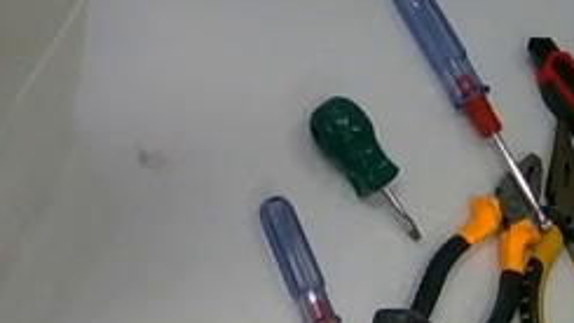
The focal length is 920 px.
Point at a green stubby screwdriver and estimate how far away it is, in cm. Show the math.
Location: (343, 134)
Edge pixels: (321, 103), (421, 236)
Size in the image = sqrt((421 - 321)^2 + (236 - 103)^2) = 166 px
Actual size: about 9.7 cm
Distance = focal length * actual size / size in the image = 920 * 9.7 / 166 = 53.8 cm
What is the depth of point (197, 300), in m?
0.505
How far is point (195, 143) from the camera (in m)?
0.543
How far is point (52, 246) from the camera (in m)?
0.506
